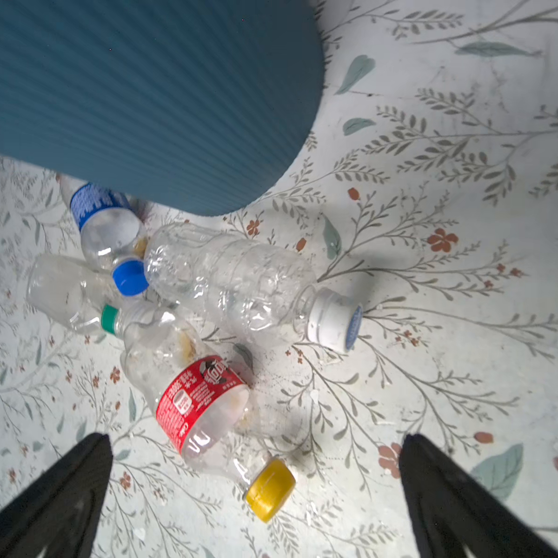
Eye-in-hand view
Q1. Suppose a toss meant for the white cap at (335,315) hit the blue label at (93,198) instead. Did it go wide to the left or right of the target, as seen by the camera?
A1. left

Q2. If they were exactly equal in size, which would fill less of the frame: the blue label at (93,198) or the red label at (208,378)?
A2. the blue label

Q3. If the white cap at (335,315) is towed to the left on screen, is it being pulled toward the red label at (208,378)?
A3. yes

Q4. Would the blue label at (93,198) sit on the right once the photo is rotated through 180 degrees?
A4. yes

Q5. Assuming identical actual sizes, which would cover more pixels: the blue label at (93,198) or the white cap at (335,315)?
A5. the white cap

